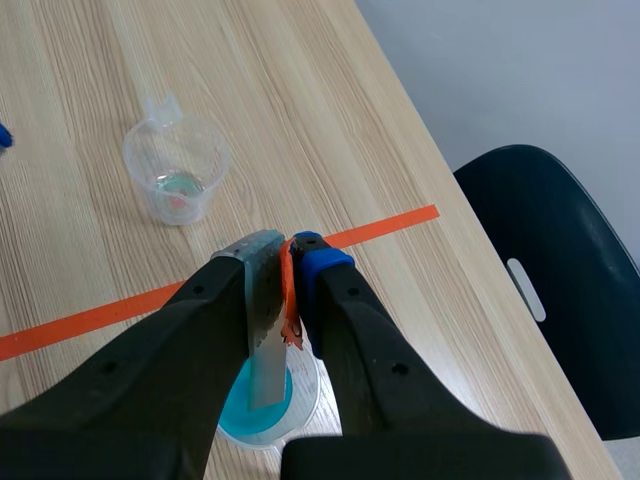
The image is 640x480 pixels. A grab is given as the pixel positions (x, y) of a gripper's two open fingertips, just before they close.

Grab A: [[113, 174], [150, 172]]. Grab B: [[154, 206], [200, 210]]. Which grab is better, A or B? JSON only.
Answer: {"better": "A", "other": "finger_hits_object"}

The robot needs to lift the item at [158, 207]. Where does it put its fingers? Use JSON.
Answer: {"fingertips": [[177, 189], [178, 228]]}

